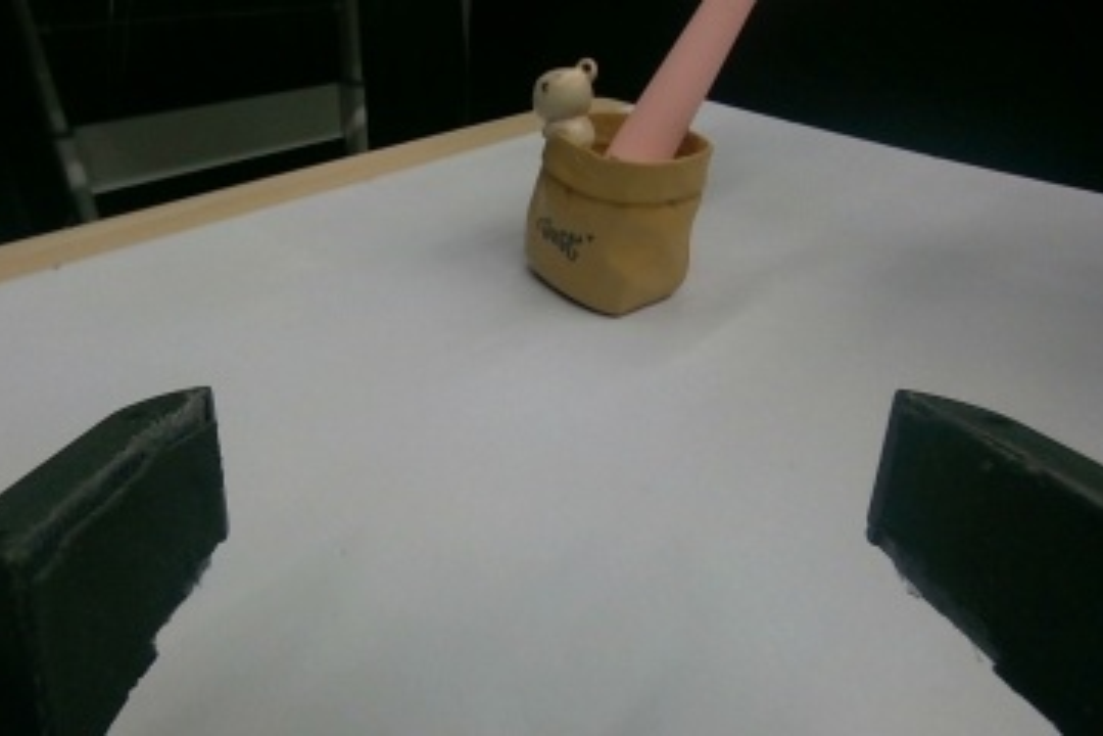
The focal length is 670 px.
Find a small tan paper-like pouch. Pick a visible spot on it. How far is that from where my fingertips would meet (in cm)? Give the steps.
Where the fingertips would meet: at (543, 412), depth ≈ 11.4 cm
Small tan paper-like pouch: at (611, 207), depth ≈ 29.3 cm
Forward = object depth − fingertip depth = 29.3 − 11.4 = 17.9 cm
Right of the fingertips ≈ 4.5 cm
Down from the fingertips ≈ -7.8 cm
Total distance = √(forward² + right² + down²) = √(17.9² + 4.5² + (-7.8)²) = 20.0 cm
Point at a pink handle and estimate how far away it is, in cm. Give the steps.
Position in the image: (657, 127)
Edges: (663, 67), (707, 95)
Apparent size = √((707 − 663)² + (95 − 67)²) = 52 px
True size ≈ 2.4 cm
Distance = focal length × true size ÷ apparent size = 670 × 2.4 ÷ 52 = 30.9 cm
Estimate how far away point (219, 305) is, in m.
0.322
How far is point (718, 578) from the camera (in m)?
0.207
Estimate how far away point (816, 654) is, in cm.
18.7
